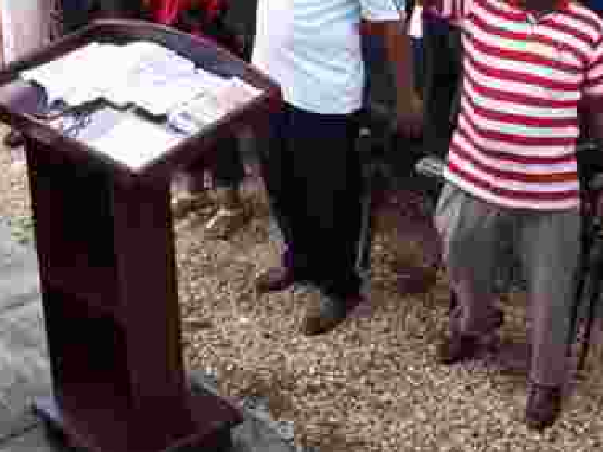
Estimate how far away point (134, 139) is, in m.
3.420
